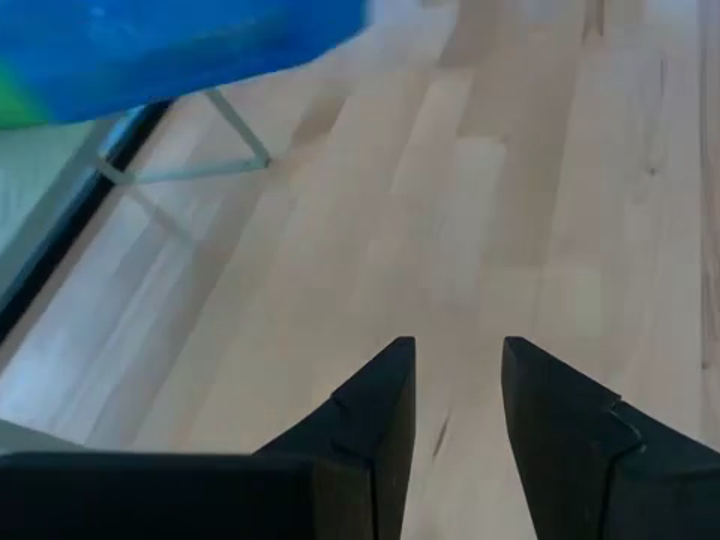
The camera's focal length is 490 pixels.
Please report the distance between the lens and the spot at column 180, row 60. Measure in centimetres.
=> I'd estimate 19.3cm.
depth from camera for the spot at column 288, row 356
Measure in centimetres.
=> 37.0cm or so.
depth from camera for the spot at column 116, row 320
Measure in centimetres.
=> Looks like 47.7cm.
What's the z-distance of the spot at column 498, row 315 from the camera in centimetres?
=> That's 31.5cm.
is the spot at column 408, row 89 more distant from the lens than the spot at column 414, row 483
(Y/N)
=> Y
Report the depth value at the spot at column 561, row 192. Measure in centimetres.
=> I'd estimate 34.8cm.
